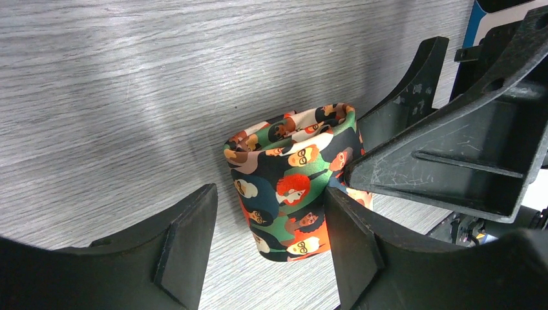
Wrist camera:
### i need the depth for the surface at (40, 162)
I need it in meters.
Close to 0.12 m.

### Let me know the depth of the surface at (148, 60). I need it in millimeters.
It's 131 mm away.

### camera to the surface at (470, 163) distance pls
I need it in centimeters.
The camera is 14 cm from the surface at (470, 163).

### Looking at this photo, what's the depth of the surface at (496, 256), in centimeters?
Looks like 4 cm.

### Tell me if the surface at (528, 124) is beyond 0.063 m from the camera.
yes

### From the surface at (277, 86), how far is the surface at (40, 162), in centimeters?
Close to 13 cm.

